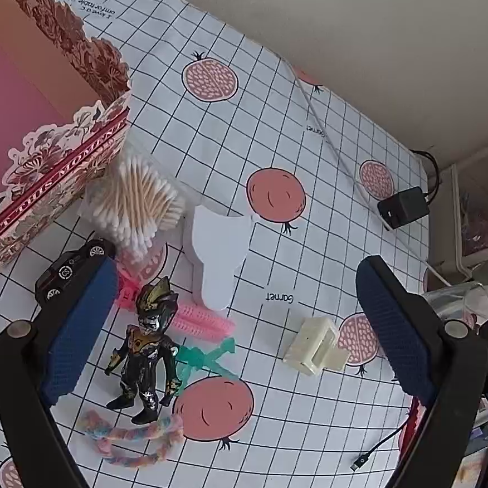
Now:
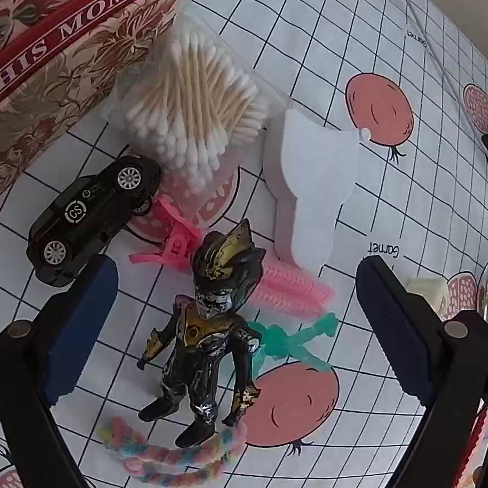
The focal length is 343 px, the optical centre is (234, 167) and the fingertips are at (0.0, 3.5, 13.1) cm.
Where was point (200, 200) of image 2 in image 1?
[141, 266]
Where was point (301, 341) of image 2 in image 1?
[214, 358]
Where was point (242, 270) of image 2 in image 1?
[163, 304]
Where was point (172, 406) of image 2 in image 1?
[129, 401]
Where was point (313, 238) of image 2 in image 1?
[217, 290]
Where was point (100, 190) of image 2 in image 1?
[80, 260]
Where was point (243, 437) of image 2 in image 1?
[180, 427]
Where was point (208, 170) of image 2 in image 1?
[144, 248]
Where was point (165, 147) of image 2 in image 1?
[117, 233]
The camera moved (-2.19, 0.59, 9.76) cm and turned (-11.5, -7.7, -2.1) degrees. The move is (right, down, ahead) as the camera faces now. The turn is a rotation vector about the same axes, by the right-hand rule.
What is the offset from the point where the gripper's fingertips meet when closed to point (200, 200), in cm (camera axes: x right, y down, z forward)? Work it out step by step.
Same point in image 1: (141, 266)
Lens distortion: too large to triangulate
Depth by eye ≈ 16.2 cm
Right of the camera = (x - centre x) · depth / focal length = (200 - 234) · 16.2 / 343 = -1.6 cm
Down from the camera = (y - centre y) · depth / focal length = (200 - 167) · 16.2 / 343 = 1.6 cm
Offset = (right, down, depth) - fingertips = (-1.6, 1.6, 16.2) - (0.0, 3.5, 13.1) = (-1.6, -1.9, 3.1) cm
Between the fingers? no
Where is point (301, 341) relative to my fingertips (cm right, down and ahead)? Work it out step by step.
Same point in image 1: (214, 358)
Lens distortion: too large to triangulate
Depth by eye ≈ 15.7 cm
Right of the camera ≈ 3.4 cm
Down from the camera ≈ 8.9 cm
Offset = (right, down, depth) - fingertips = (3.4, 8.9, 15.7) - (0.0, 3.5, 13.1) = (3.4, 5.4, 2.6) cm
Between the fingers? no
